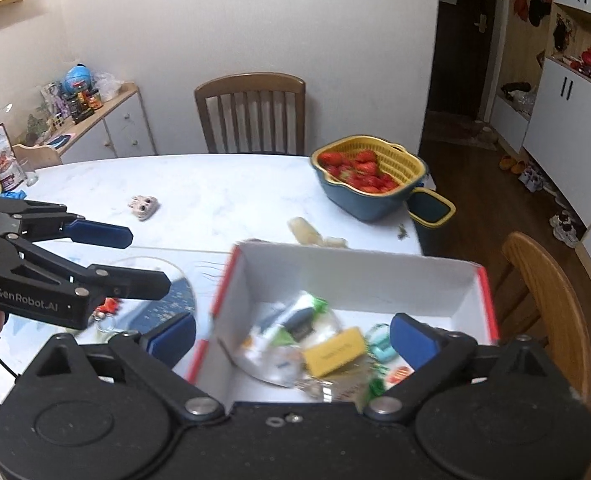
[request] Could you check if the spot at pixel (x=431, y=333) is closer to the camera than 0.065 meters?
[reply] no
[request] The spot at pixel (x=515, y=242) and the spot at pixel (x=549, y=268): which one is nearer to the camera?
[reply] the spot at pixel (x=549, y=268)
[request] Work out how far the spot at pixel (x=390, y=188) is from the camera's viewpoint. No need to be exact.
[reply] 0.51 meters
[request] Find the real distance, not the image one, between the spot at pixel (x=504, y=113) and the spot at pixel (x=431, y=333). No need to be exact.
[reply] 3.01 meters
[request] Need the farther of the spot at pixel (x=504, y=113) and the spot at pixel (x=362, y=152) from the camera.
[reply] the spot at pixel (x=504, y=113)
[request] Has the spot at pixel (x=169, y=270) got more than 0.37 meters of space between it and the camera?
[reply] yes
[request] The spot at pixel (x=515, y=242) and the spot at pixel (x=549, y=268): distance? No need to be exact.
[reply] 0.09 meters
